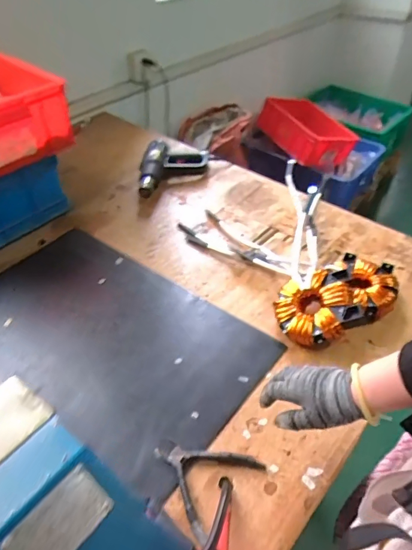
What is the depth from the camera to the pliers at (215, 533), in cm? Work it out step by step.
Edges: (166, 463), (264, 464)
Physical span parallel to the image plane ≈ 13.9 cm
Apparent span = √((264 - 166)² + (464 - 463)²) = 98 px
Focal length ≈ 420 px
Depth = focal length × physical span / apparent span = 420 × 13.9 / 98 = 59.6 cm
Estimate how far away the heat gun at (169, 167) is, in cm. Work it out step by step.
Edges: (139, 167), (207, 167)
Physical span parallel to the image plane ≈ 18.2 cm
Apparent span = 207 - 139 = 68 px
Depth = focal length × physical span / apparent span = 420 × 18.2 / 68 = 112.4 cm
